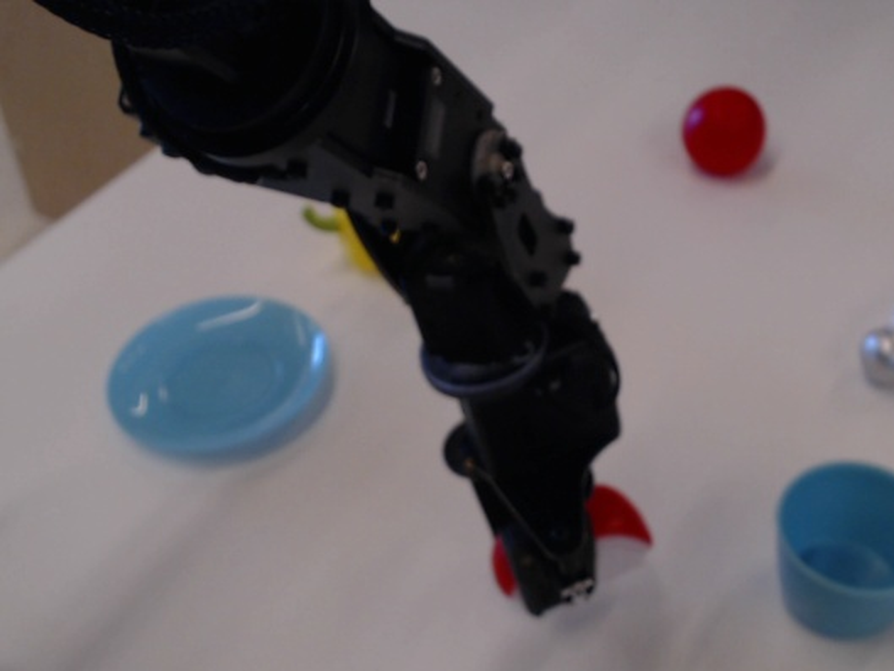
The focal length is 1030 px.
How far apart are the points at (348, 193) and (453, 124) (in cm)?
2.9
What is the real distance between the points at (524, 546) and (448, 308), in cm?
8.6
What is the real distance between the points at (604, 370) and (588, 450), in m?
0.03
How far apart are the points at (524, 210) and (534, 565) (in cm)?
12.3
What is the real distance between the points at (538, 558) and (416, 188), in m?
0.15
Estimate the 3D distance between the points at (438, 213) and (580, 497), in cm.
11.8
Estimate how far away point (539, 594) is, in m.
0.35
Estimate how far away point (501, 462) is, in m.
0.33
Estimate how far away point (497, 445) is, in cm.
32.4
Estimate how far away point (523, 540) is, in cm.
33.4
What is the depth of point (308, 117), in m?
0.19
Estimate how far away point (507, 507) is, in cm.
39.5
